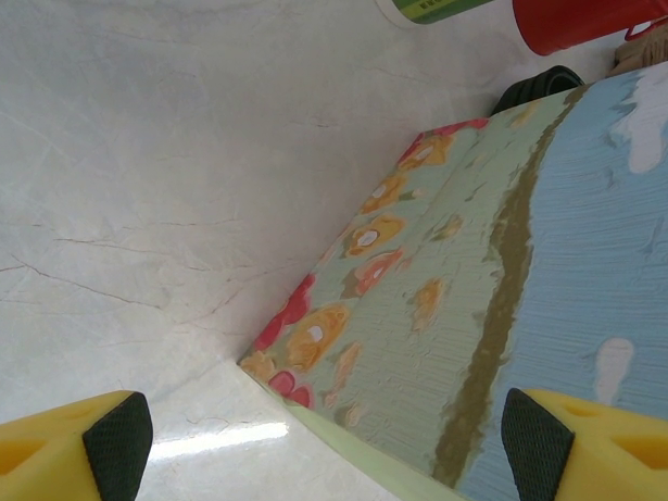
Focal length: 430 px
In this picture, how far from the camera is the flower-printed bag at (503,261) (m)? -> 0.162 meters
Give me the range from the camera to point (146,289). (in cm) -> 20.4 centimeters
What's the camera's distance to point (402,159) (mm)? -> 301 millimeters
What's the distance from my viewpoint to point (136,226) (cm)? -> 20.1 centimeters
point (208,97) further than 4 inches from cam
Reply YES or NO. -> YES
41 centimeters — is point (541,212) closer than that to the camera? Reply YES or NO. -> YES
